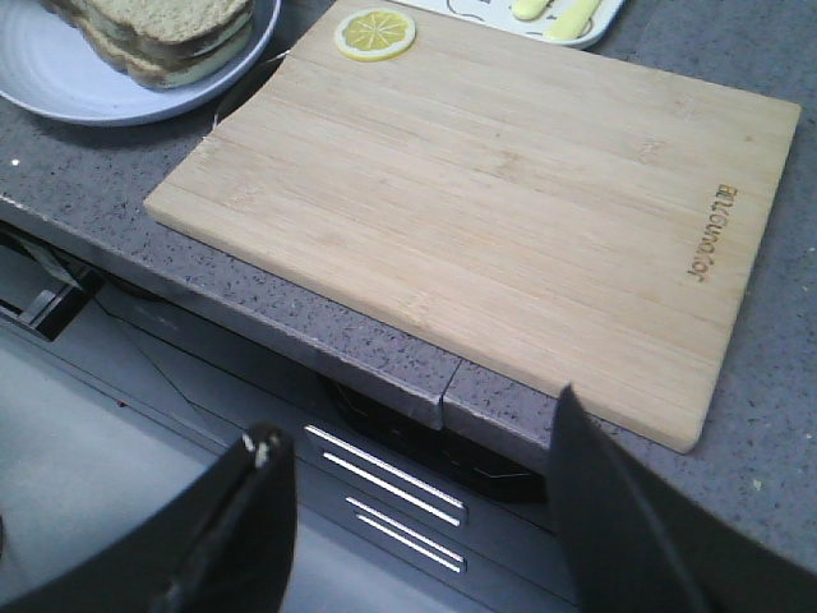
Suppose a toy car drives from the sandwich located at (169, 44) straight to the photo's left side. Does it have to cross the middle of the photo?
no
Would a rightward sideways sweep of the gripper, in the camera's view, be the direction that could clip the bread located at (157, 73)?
no
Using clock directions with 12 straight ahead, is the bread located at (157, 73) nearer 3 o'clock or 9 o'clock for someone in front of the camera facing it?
3 o'clock
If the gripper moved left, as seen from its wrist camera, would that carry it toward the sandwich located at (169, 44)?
yes
